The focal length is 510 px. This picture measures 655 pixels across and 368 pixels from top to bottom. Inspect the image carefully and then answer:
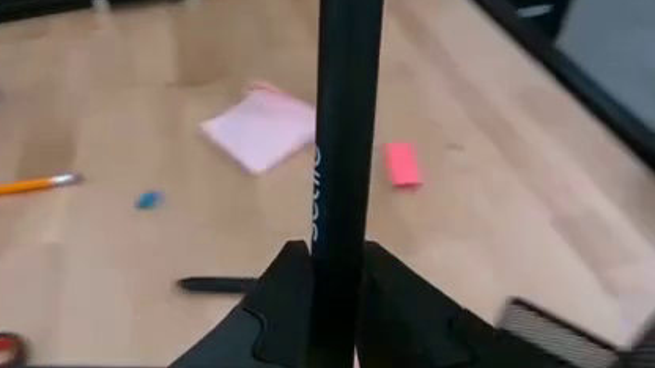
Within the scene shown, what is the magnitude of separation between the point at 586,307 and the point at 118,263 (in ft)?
0.965

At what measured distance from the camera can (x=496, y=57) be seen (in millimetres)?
505

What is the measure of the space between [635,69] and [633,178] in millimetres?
1796

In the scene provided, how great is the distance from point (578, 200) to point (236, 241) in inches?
9.48

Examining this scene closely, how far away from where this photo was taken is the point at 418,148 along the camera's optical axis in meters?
0.414

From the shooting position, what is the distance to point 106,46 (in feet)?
1.726

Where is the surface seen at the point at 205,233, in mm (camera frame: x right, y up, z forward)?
(-86, -35, 351)

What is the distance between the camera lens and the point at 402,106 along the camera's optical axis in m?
0.452

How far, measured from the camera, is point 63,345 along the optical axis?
0.291m

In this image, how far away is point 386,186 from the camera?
0.384 meters

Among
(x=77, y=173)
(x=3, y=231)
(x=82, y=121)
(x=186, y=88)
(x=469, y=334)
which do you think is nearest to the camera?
(x=469, y=334)

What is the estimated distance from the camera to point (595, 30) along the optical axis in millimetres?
2112

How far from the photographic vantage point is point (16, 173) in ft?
1.281

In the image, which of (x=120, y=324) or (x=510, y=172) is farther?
(x=510, y=172)

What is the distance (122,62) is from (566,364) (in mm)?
459

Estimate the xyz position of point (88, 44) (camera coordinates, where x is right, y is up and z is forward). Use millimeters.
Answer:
(-261, 152, 529)

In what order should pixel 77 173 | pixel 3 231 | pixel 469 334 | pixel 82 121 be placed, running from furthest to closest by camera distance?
1. pixel 82 121
2. pixel 77 173
3. pixel 3 231
4. pixel 469 334

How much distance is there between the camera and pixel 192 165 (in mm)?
398

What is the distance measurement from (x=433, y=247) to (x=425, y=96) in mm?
166

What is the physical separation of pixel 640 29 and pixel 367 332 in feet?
7.988

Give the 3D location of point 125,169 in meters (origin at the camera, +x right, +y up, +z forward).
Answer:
(-0.164, 0.012, 0.396)

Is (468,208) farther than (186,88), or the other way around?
(186,88)

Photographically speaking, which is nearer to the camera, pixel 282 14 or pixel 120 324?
pixel 120 324
